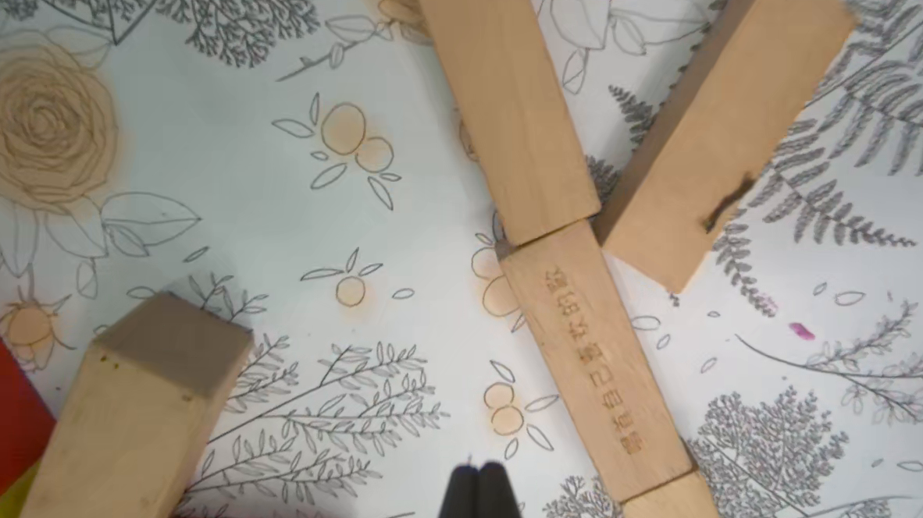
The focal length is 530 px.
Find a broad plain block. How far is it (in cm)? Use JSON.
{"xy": [558, 267], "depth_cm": 13.2}
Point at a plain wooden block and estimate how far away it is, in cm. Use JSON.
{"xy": [756, 69], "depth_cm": 12.5}
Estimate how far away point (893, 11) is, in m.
0.136
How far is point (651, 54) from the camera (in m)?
0.137
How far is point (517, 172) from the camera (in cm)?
12.7
